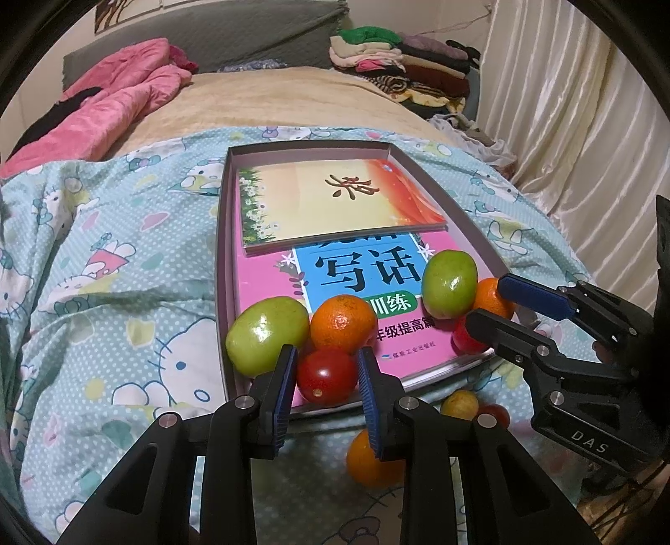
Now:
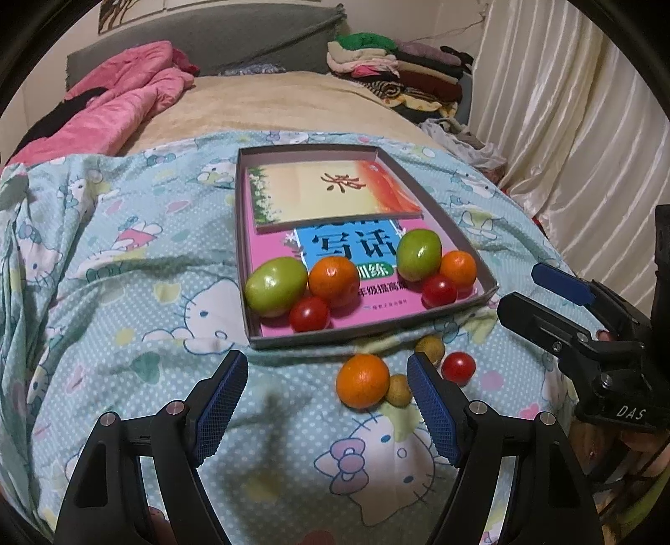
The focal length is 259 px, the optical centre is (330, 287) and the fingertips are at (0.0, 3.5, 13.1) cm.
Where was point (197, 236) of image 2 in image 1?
[171, 261]
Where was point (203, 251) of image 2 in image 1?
[178, 283]
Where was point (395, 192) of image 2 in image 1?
[414, 198]
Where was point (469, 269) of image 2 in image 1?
[508, 302]
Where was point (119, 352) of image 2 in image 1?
[87, 413]
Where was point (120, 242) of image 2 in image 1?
[91, 266]
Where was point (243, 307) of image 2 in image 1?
[223, 368]
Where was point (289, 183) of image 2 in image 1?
[287, 188]
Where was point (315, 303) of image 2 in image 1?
[322, 361]
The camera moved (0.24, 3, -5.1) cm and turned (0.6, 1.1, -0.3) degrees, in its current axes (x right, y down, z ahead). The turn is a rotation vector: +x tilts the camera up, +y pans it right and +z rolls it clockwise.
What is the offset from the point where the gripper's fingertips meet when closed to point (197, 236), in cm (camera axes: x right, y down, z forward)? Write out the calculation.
Match in image 1: (171, 261)
Lens distortion: too large to triangulate
Estimated depth ≈ 21.6 cm
Right of the camera ≈ -12.4 cm
Down from the camera ≈ -4.8 cm
From the fingertips = (right, down, depth) - fingertips = (-12.4, -4.8, 21.6) - (0.0, 3.5, 13.1) = (-12.4, -8.3, 8.5) cm
Between the fingers? no
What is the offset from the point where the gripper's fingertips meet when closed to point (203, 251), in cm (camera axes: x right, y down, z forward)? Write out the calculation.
Match in image 1: (178, 283)
Lens distortion: too large to triangulate
Estimated depth ≈ 20.9 cm
Right of the camera ≈ -11.3 cm
Down from the camera ≈ -3.2 cm
From the fingertips = (right, down, depth) - fingertips = (-11.3, -3.2, 20.9) - (0.0, 3.5, 13.1) = (-11.3, -6.7, 7.8) cm
Between the fingers? no
